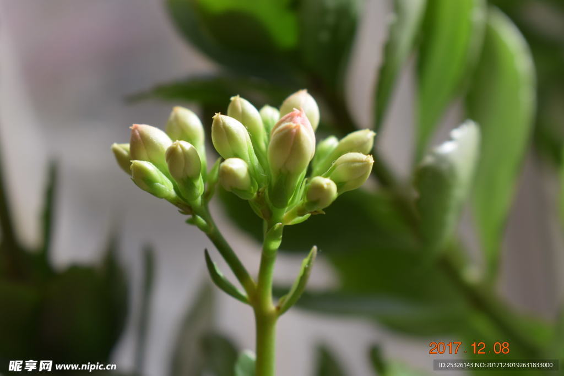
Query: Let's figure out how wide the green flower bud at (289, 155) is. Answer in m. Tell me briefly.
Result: Close to 0.005 metres.
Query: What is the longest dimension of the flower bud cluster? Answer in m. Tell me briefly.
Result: Looks like 0.032 metres.
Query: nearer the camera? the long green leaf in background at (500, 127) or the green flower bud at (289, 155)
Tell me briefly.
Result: Pretty sure it's the green flower bud.
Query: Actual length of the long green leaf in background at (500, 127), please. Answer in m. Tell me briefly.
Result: 0.050 metres, roughly.
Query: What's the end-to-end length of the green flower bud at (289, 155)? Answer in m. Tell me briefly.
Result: It's about 0.012 metres long.
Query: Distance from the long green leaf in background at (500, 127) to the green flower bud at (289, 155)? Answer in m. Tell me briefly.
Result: 0.070 metres or so.
